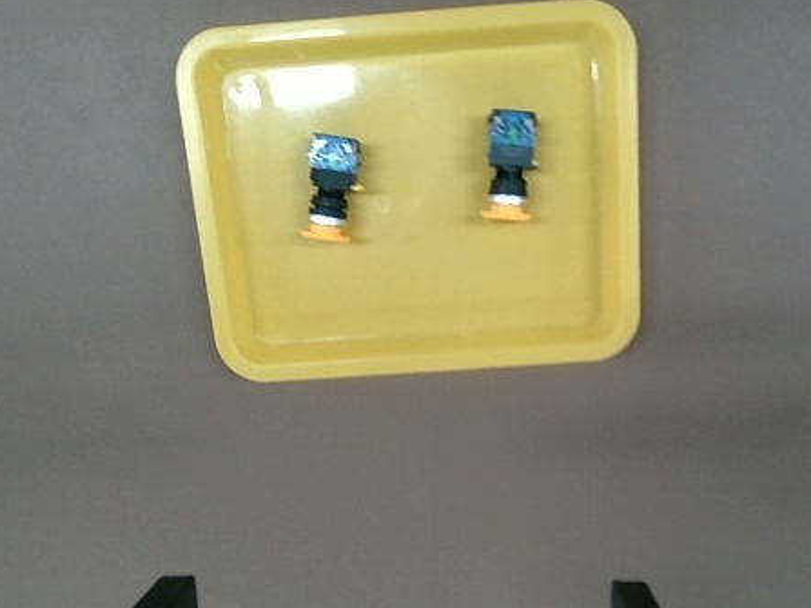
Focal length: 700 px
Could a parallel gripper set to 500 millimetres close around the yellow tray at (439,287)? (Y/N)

Y.

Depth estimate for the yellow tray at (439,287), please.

About 57.3 centimetres.

